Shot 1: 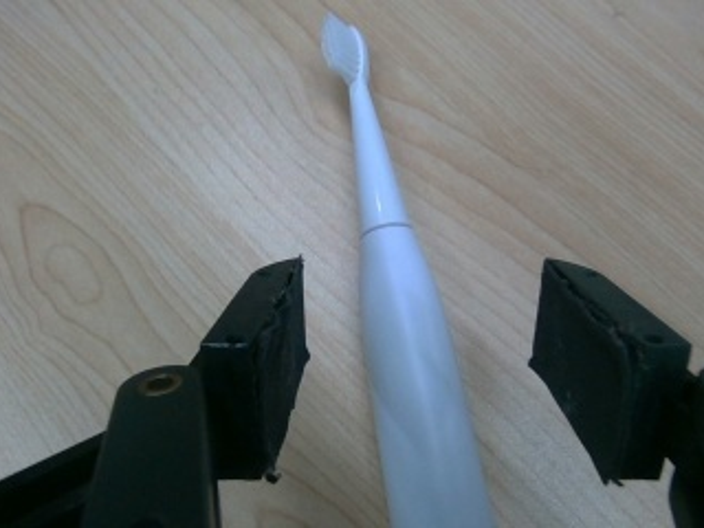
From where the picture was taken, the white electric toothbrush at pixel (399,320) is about 5.0 inches away.
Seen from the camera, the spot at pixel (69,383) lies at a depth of 5.7 inches.
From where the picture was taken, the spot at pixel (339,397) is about 5.5 inches away.
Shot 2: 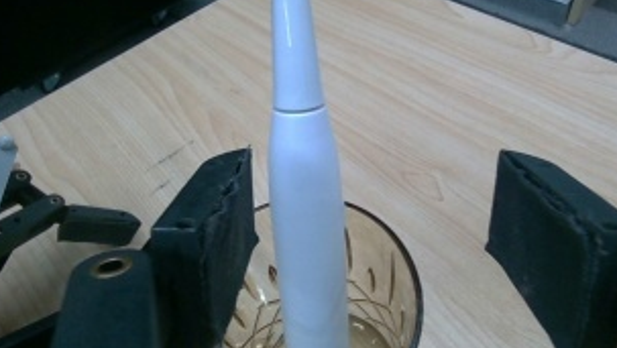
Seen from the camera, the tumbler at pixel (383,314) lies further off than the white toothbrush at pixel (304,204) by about 1.8 inches.
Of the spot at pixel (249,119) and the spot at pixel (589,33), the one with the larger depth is the spot at pixel (589,33).
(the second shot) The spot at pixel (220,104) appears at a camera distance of 13.7 inches.
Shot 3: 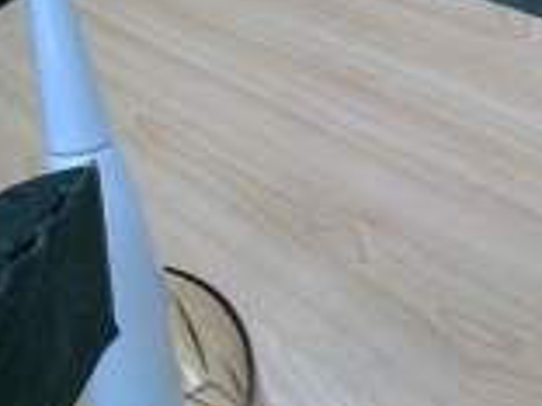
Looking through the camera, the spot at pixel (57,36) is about 6.7 inches away.
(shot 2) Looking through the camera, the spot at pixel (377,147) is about 11.8 inches away.
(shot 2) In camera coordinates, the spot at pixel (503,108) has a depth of 12.0 inches.
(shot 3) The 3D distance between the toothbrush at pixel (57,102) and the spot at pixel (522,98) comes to 10.2 inches.
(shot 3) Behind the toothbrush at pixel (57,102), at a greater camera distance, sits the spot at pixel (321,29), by 10.0 inches.
